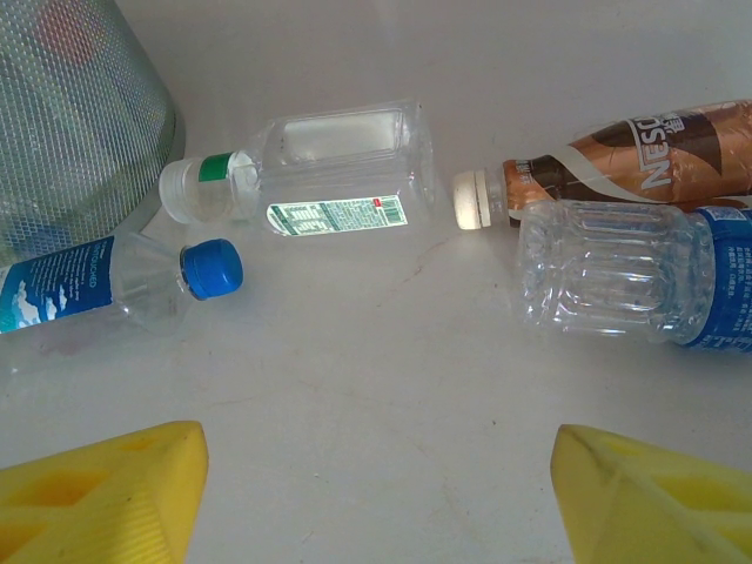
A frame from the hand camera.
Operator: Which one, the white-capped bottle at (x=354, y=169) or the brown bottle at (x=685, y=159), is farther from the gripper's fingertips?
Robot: The brown bottle.
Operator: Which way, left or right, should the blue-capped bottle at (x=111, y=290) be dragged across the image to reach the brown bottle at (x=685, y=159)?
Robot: Right.
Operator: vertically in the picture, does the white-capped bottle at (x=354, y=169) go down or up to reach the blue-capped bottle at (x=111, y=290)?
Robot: Down.
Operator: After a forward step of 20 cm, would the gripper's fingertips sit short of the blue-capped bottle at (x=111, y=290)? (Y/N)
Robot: N.
